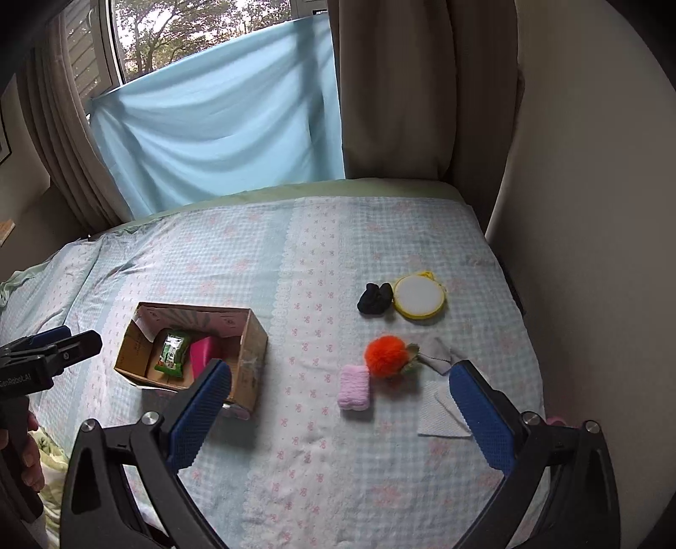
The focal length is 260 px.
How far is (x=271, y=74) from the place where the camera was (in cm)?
69.6

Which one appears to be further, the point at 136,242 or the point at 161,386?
the point at 136,242

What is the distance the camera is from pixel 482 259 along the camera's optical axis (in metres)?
0.57

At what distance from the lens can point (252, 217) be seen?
2.492 feet

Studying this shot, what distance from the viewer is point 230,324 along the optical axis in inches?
18.85

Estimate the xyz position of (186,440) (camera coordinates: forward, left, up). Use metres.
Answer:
(0.067, 0.053, -0.052)

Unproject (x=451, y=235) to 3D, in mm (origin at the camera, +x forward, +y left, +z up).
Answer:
(627, -299, 142)

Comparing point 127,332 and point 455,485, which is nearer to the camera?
point 455,485

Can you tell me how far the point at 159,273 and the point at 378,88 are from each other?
869mm

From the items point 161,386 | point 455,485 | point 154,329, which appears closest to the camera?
point 455,485

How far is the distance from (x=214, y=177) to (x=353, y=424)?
1167 mm

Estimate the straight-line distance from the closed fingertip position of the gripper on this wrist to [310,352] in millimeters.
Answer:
370

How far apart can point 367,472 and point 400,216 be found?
620 mm

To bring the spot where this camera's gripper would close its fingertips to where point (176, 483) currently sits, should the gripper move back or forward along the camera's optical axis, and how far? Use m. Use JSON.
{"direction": "back", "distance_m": 0.084}

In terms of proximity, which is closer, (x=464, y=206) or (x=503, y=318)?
(x=503, y=318)

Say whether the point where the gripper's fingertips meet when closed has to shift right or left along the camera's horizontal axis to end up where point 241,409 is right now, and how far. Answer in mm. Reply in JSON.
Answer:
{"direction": "left", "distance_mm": 162}

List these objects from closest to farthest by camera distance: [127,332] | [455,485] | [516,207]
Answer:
[455,485], [127,332], [516,207]

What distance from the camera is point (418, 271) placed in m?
0.57

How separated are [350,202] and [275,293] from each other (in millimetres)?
358

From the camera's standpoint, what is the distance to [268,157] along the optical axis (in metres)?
0.99

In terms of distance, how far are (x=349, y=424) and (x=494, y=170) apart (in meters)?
0.86

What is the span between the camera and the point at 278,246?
2.186ft

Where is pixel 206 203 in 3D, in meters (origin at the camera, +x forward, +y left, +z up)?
(0.858, 0.502, 0.327)

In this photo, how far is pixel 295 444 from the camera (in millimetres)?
378

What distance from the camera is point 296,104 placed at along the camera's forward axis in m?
0.81

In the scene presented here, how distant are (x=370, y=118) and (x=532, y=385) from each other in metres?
0.82

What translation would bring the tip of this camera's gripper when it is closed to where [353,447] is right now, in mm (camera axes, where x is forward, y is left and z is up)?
(238, -24, -222)
